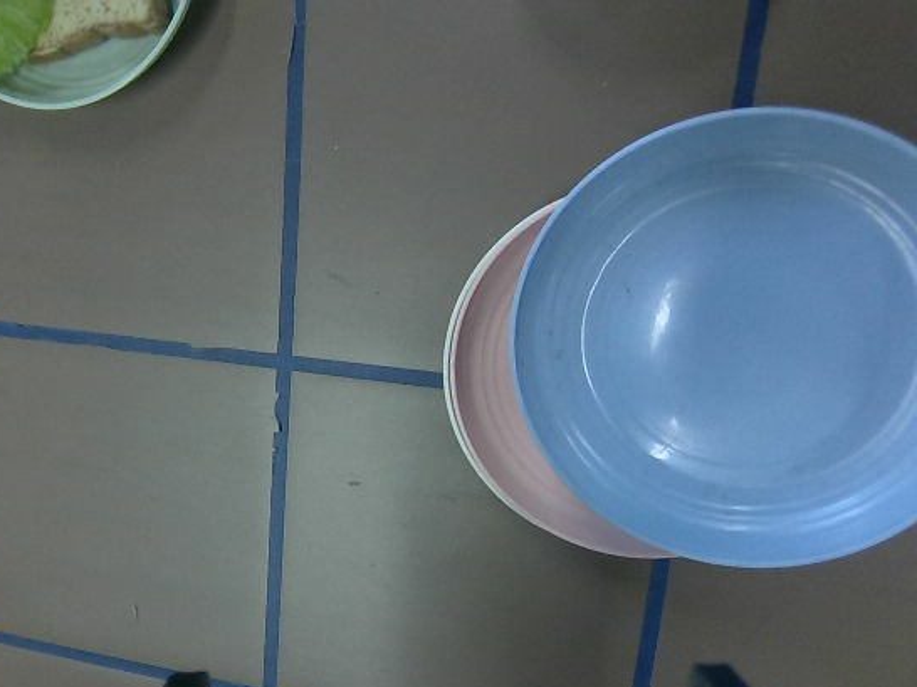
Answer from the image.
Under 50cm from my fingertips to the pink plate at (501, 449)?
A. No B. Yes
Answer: B
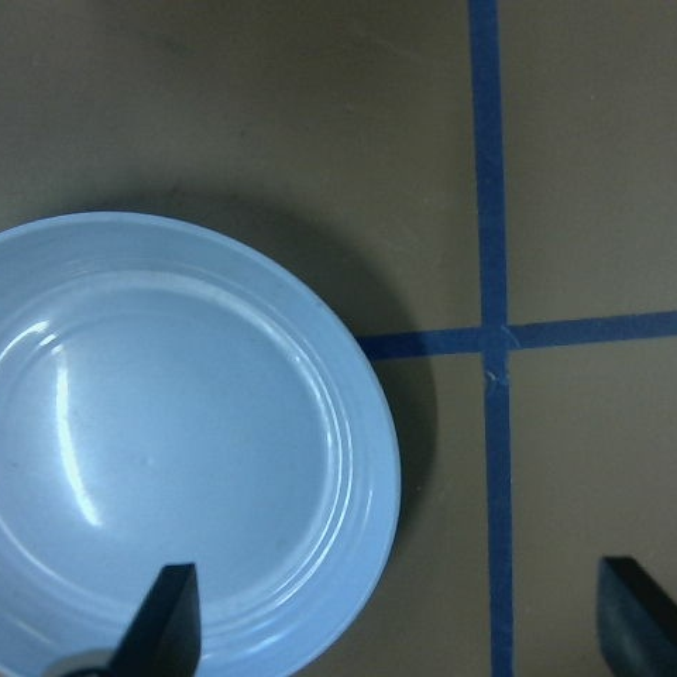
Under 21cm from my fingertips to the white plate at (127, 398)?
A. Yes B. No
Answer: A
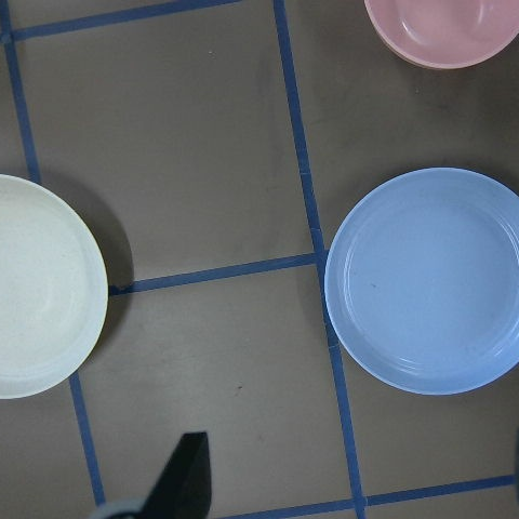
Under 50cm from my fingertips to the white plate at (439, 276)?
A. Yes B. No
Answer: A
